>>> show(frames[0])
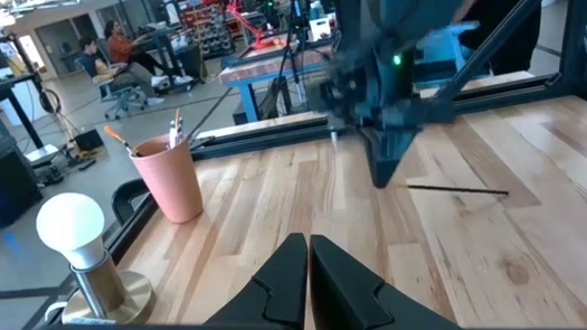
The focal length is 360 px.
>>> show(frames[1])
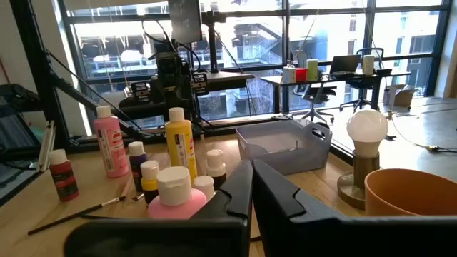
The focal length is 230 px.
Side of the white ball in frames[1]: right.
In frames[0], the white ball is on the left.
